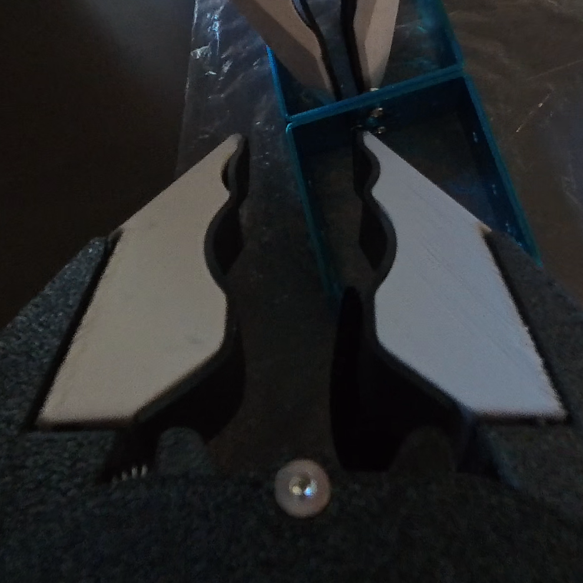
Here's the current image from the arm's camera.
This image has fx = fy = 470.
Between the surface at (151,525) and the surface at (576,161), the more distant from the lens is the surface at (576,161).
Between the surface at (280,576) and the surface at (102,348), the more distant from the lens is the surface at (102,348).
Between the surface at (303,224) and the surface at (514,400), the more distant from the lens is the surface at (303,224).
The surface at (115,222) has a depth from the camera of 178 millimeters.
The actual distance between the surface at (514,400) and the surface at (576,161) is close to 106 millimeters.
